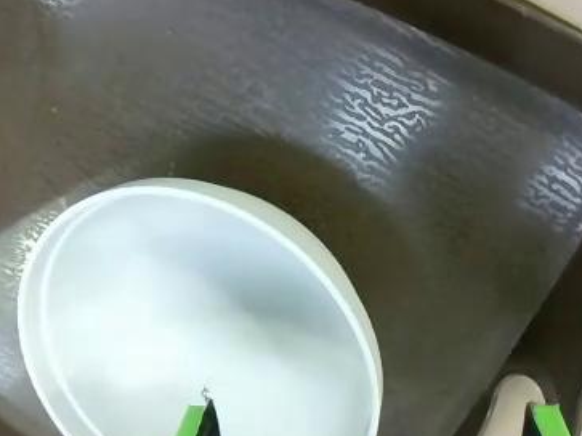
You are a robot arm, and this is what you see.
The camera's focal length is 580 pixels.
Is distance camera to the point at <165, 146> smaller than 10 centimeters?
No.
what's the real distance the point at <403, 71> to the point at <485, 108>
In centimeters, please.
2.7 centimeters.
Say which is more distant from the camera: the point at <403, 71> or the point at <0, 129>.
The point at <0, 129>.
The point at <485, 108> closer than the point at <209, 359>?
Yes.
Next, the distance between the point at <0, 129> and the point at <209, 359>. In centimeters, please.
12.7 centimeters.
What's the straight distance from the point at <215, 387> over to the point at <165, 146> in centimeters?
8.5 centimeters.
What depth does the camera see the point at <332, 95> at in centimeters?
17.8 centimeters.
